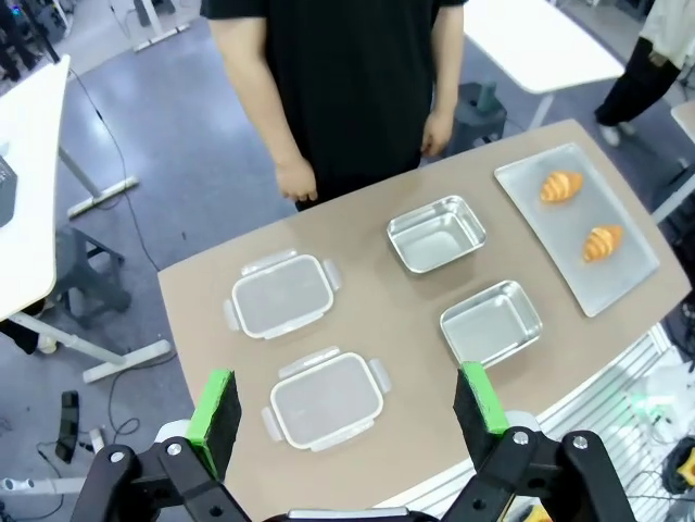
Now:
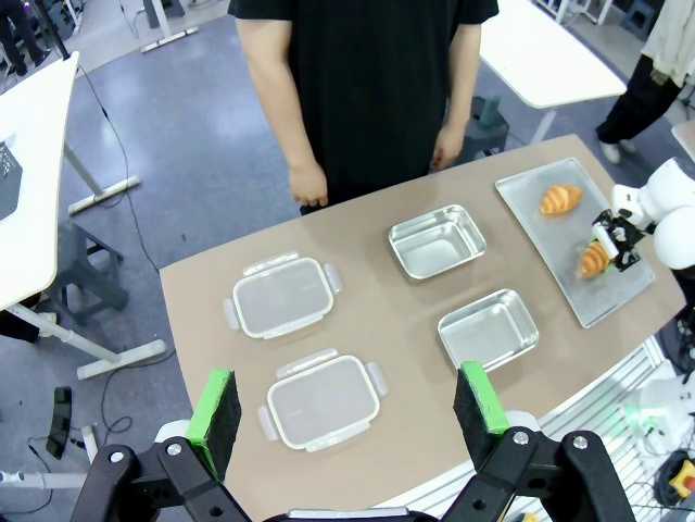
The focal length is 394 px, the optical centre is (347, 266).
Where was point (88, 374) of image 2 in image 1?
[94, 377]
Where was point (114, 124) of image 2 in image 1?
[109, 126]
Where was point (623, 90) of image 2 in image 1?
[621, 72]
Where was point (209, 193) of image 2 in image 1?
[207, 190]
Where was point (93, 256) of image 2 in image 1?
[94, 258]
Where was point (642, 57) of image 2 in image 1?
[640, 39]
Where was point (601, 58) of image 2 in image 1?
[597, 40]
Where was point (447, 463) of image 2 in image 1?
[450, 460]
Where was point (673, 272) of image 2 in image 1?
[678, 257]
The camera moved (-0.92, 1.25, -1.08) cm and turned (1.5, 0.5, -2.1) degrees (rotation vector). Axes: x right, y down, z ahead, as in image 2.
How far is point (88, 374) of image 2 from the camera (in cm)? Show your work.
Same point in image 1: (94, 377)
Lens distortion: too large to triangulate
Depth: about 150.5 cm
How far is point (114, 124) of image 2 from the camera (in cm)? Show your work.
Same point in image 1: (109, 126)
Lens distortion: too large to triangulate
Depth: about 219.1 cm
